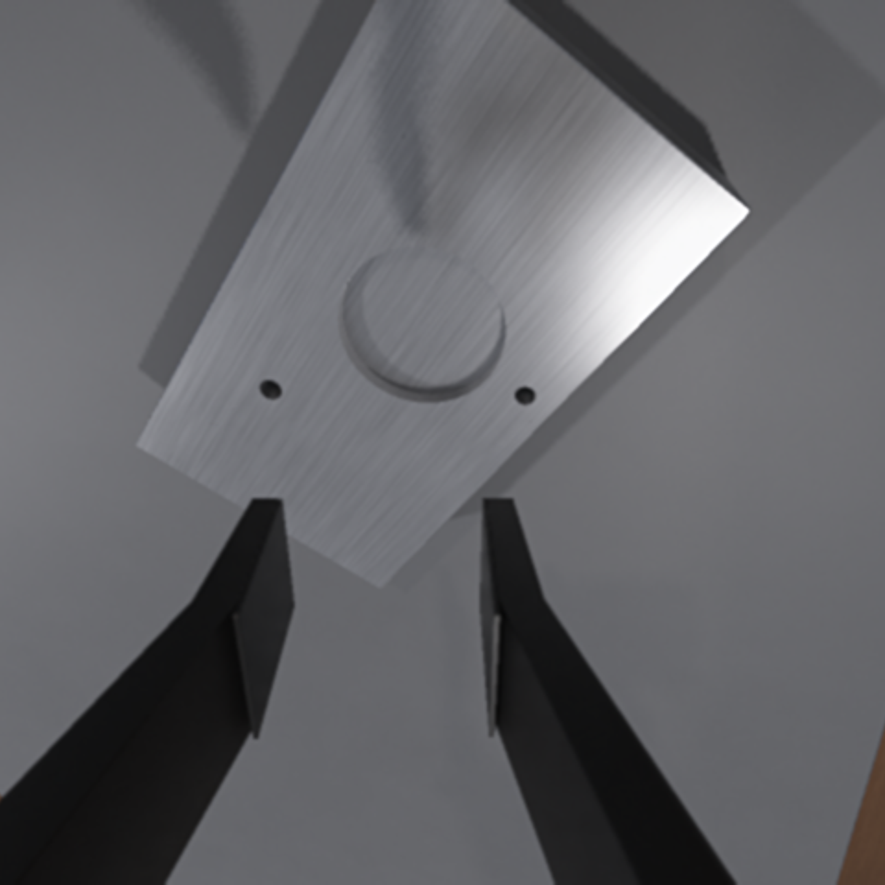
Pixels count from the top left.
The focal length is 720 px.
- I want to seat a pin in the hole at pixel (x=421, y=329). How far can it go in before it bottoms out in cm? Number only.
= 0.6
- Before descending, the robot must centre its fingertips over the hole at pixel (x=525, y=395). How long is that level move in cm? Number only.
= 2.9
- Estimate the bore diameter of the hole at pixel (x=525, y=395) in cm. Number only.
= 0.6
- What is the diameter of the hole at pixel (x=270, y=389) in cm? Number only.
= 0.7
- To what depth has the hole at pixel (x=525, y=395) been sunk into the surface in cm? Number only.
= 0.9
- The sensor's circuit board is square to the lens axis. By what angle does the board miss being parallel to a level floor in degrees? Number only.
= 35
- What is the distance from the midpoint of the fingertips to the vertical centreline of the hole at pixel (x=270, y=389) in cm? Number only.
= 6.2
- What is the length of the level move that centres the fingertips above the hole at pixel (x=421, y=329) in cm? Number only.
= 0.9
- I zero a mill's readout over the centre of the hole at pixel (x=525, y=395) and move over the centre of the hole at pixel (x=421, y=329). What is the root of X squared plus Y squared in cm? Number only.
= 3.7
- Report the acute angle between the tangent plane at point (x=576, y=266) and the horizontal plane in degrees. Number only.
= 0
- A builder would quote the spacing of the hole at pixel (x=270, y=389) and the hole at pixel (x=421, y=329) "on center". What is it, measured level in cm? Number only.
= 5.4
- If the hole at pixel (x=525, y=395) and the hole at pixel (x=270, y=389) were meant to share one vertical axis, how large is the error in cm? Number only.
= 7.9
